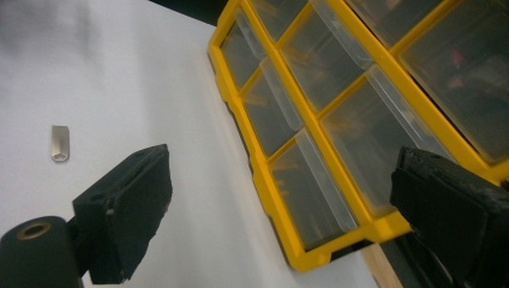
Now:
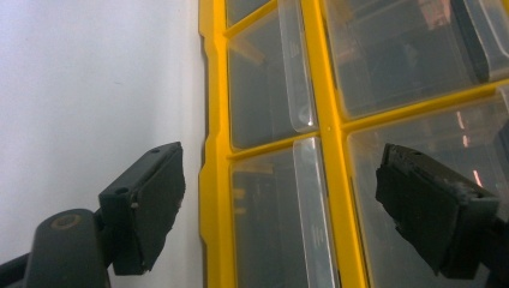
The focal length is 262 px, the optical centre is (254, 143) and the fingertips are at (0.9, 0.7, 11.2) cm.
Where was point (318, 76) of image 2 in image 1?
[295, 97]
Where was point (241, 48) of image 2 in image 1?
[251, 99]
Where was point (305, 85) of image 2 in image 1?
[290, 105]
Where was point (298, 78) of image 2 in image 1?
[285, 103]
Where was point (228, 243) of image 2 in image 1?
[284, 212]
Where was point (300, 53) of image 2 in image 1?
[282, 89]
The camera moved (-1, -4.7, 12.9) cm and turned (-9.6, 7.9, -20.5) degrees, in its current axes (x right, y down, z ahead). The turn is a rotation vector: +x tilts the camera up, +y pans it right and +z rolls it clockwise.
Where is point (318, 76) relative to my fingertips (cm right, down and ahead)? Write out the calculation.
Same point in image 1: (295, 97)
Lens distortion: small
Without the rotation = (295, 97) rotated by (9.6, -7.9, 20.5) degrees = (282, 64)
Disparity in x = 282 − 318 = -36 px
Pixels from centre = 282 − 254 = 28 px
Depth = (focal length × move right − pixels from centre × move ahead) ÷ disparity = (262 × (-1) − 28 × 12.9) ÷ (-36) = (-262 − 361.2) ÷ (-36) = -623.2 ÷ (-36) = 17.3 cm
Right of the camera = (x − centre x) × depth ÷ focal length = (318 − 254) × 17.3 ÷ 262 = 4.2 cm
Down from the camera = (y − centre y) × depth ÷ focal length = (76 − 143) × 17.3 ÷ 262 = -4.4 cm
Offset = (right, down, depth) − fingertips = (4.2, -4.4, 17.3) − (0.9, 0.7, 11.2) = (3.3, -5.1, 6.1) cm
If I closed now, would that point be between the fingertips? no
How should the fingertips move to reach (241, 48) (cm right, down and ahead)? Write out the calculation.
Same point in image 1: (251, 99)
Lens distortion: small
Without the rotation = (251, 99) rotated by (9.6, -7.9, 20.5) degrees = (239, 48)
Disparity in x = 239 − 241 = -2 px, too small to triangulate
Depth by eye ≈ 23.4 cm
Right of the camera = (x − centre x) × depth ÷ focal length = (241 − 254) × 23.4 ÷ 262 = -1.2 cm
Down from the camera = (y − centre y) × depth ÷ focal length = (48 − 143) × 23.4 ÷ 262 = -8.5 cm
Offset = (right, down, depth) − fingertips = (-1.2, -8.5, 23.4) − (0.9, 0.7, 11.2) = (-2.1, -9.2, 12.2) cm
If I closed now, would that point be between the fingertips? no
